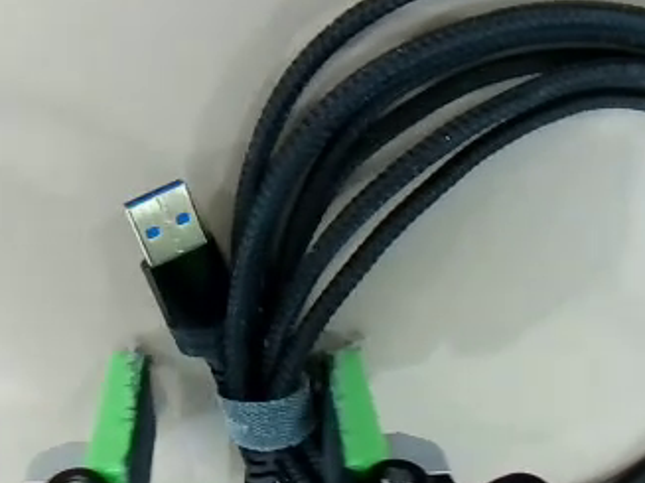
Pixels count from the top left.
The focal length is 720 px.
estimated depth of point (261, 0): 12.3 cm.
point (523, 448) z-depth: 17.0 cm.
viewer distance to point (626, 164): 14.2 cm.
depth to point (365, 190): 13.4 cm.
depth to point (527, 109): 13.0 cm.
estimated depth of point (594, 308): 15.6 cm.
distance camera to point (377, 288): 14.8 cm.
